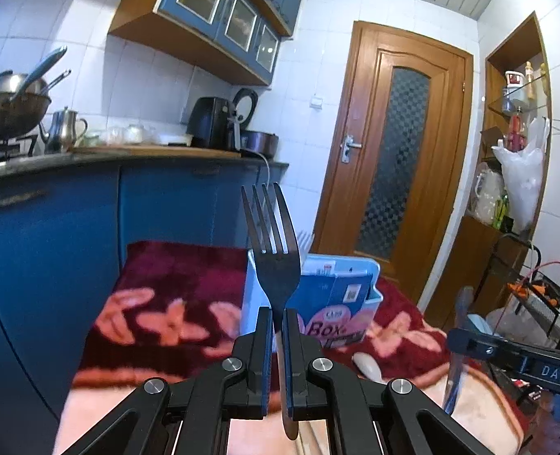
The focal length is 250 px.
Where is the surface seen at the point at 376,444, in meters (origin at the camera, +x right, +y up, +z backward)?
(0.023, -0.051, -0.040)

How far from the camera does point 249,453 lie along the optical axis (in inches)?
6.02

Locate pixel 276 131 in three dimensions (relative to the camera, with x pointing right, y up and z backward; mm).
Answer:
(-21, 656, -1628)

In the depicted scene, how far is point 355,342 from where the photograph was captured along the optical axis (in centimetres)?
33.7

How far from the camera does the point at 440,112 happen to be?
125.0cm

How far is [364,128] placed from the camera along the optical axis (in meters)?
1.43

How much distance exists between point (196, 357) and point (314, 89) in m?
1.67

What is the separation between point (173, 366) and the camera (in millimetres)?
231

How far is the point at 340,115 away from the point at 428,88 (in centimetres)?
63.9

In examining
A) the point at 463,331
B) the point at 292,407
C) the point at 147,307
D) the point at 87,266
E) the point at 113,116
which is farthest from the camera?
the point at 113,116

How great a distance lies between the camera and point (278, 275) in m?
0.12

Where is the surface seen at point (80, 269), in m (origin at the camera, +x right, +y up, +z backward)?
(-0.463, -0.086, -0.444)

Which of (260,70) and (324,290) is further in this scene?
(260,70)

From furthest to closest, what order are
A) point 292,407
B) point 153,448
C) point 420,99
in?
point 420,99
point 292,407
point 153,448

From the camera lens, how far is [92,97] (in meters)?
0.72

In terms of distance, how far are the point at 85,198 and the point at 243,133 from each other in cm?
114.7

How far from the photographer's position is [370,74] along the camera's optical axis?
133.1cm

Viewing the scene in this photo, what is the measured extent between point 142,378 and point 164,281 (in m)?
0.21

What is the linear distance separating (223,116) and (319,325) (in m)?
1.15

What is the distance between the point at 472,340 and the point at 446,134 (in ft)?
5.30

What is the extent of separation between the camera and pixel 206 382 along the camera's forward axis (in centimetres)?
6.6

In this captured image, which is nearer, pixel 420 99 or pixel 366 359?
pixel 366 359

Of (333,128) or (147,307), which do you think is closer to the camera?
(147,307)
